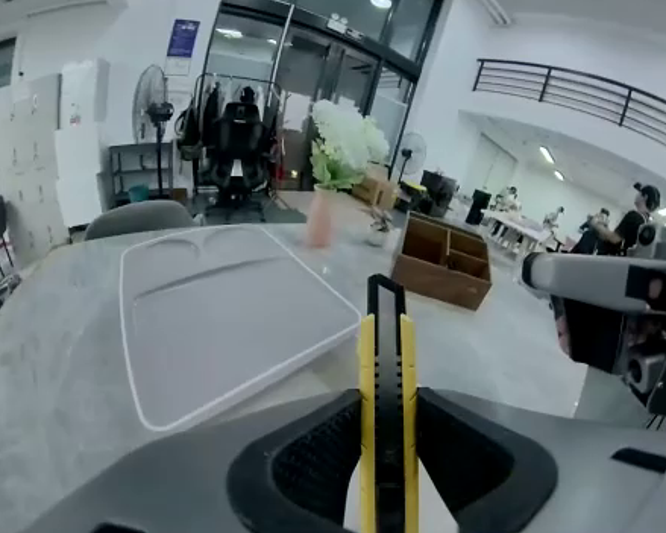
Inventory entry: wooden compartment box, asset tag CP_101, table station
Estimate depth: the spot at pixel (217,211). -> around 259.4cm
Is it the point at pixel (387,384) or the spot at pixel (237,369) that's farther from the camera? -> the spot at pixel (237,369)
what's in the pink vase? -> White flowers with green leaves are in the pink vase.
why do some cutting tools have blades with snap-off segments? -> So a dull tip can be broken off to expose a fresh sharp edge.
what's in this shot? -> A gripper's view over a table with a pale tray, a flower vase and a compartmented wooden box, in a bright workspace with people in the background.
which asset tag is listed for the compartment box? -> CP_101
Who's farther from the camera here, the spot at pixel (416,239) or the spot at pixel (464,198)? -> the spot at pixel (464,198)
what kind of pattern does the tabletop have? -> cloudy, marble-like grey
How far away from the viewer does the spot at pixel (480,166) sit? -> around 440.7cm
